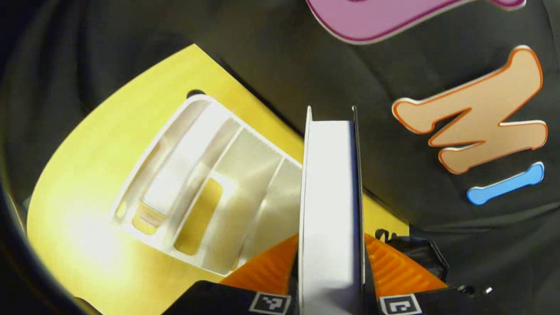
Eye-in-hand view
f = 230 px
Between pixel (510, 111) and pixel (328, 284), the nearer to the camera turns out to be pixel (328, 284).
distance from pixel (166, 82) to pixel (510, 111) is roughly 753 mm
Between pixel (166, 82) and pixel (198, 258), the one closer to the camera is pixel (198, 258).
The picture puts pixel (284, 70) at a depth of 474 mm.
